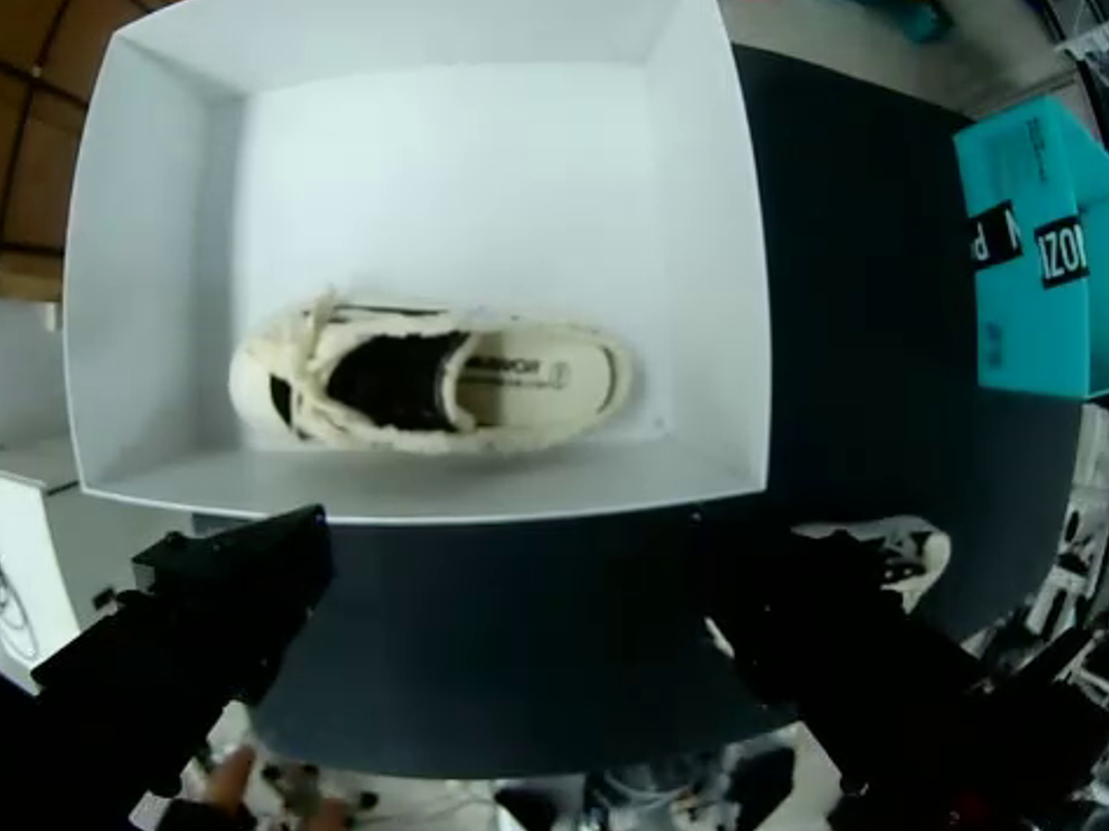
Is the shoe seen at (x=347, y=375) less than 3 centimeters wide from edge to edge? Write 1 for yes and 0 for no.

0

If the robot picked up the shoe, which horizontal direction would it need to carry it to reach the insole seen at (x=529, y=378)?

Right

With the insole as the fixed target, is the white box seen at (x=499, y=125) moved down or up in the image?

Down

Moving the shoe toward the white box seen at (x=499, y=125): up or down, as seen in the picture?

Up

